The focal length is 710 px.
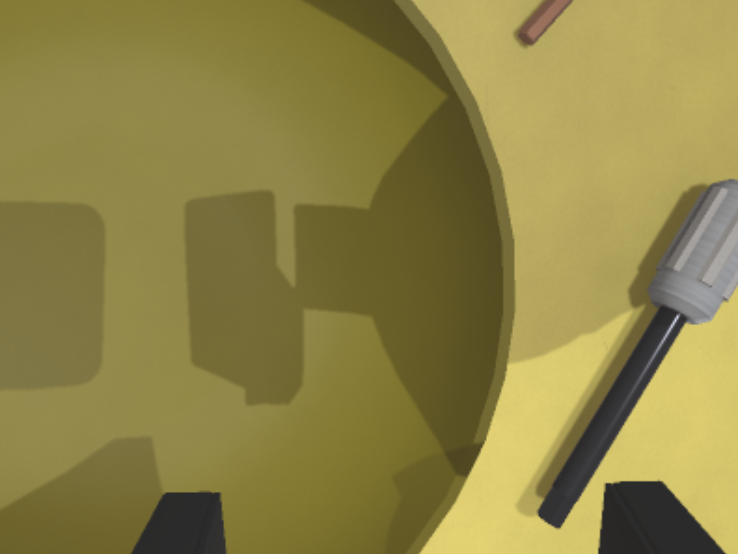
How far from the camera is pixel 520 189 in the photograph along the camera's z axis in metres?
0.21

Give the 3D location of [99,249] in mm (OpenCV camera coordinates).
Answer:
(-68, -7, 174)

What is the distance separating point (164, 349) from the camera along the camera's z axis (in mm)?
183

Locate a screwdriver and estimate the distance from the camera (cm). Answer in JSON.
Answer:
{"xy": [679, 297], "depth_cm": 20.9}

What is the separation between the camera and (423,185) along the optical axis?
0.17 meters

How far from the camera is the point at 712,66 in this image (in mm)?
221

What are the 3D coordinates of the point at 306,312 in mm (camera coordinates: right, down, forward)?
(-17, 10, 191)

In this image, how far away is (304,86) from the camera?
0.563 feet

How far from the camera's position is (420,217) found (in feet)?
0.58

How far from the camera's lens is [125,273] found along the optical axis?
177 mm

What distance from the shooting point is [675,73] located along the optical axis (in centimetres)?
21.8

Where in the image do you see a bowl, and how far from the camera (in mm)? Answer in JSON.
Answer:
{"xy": [88, 260], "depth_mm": 174}
